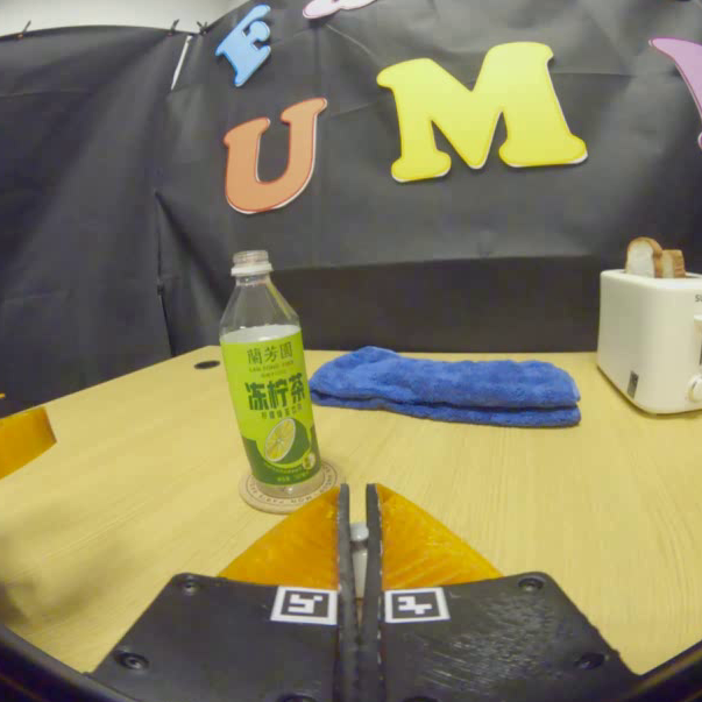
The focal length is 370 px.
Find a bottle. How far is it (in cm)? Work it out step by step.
Pixel: (262, 359)
Edge pixels: (228, 381), (305, 369)
Apparent size = sqrt((305 - 228)**2 + (381 - 369)**2) = 78 px
True size ~ 5.6 cm
Depth = focal length * true size / apparent size = 370 * 5.6 / 78 = 26.6 cm
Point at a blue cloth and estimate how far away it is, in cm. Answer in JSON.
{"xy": [516, 394], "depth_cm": 37.6}
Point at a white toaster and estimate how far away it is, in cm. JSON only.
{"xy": [666, 320], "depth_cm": 29.2}
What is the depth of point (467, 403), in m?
0.400
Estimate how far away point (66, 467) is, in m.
0.300
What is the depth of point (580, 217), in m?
0.512
